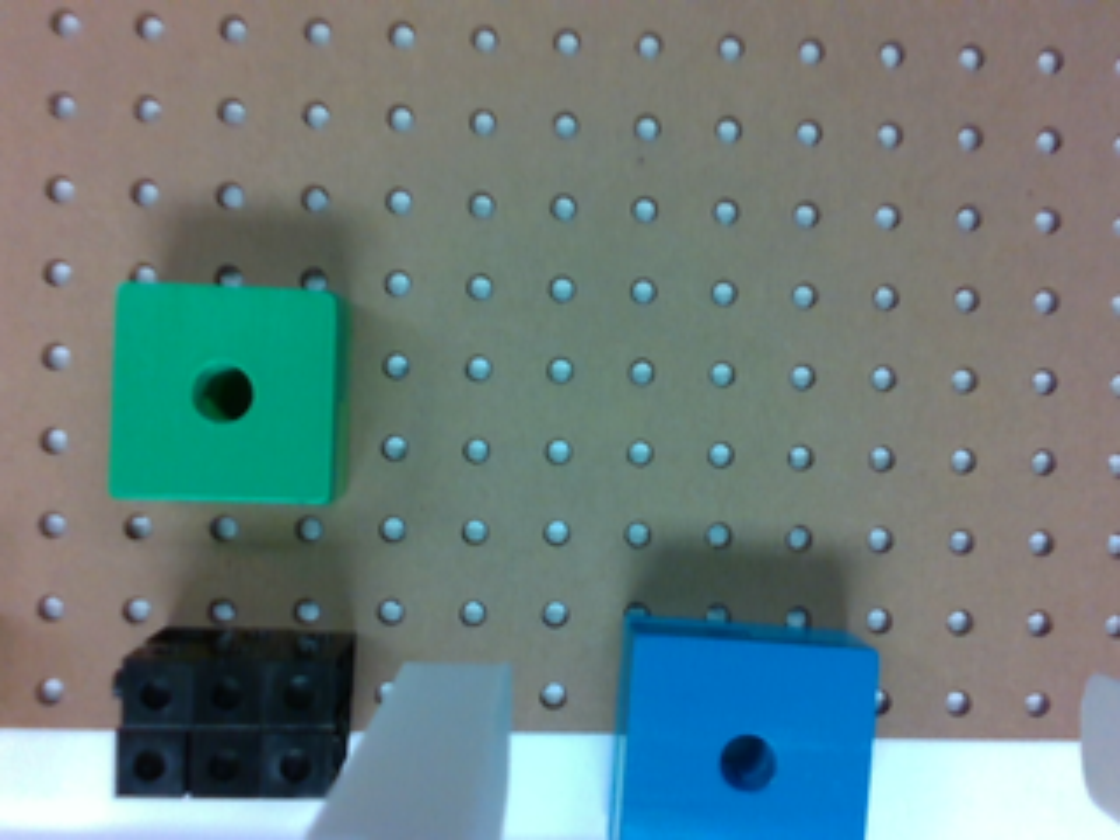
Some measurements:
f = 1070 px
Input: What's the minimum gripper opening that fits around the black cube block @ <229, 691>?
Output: About 1.7 cm.
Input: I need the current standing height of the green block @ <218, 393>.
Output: About 3.1 cm.
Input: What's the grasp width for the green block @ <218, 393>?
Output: About 6.3 cm.
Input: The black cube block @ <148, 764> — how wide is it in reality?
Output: About 1.9 cm.
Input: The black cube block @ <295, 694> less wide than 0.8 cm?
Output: No.
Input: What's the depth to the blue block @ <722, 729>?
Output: About 30.5 cm.
